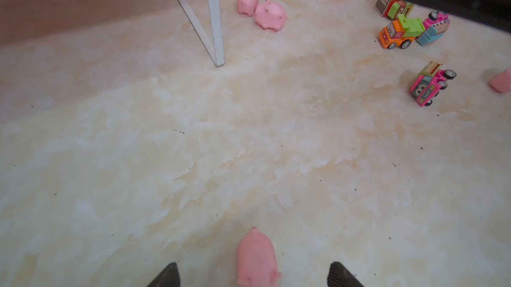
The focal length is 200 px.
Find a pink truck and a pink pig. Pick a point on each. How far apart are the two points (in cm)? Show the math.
Pink truck: pixel (428, 84), depth ≈ 24.0 cm
Pink pig: pixel (257, 276), depth ≈ 14.2 cm
Gap in the image plane ≈ 26.6 cm
Depth gap = 24.0 - 14.2 = 9.8 cm
Straight-line distance = sqrt(gap in the image plane^2 + depth gap^2) = sqrt(26.6^2 + 9.8^2) = 28.3 cm
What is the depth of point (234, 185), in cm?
19.8
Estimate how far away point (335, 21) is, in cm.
32.8
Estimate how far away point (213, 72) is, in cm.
26.3
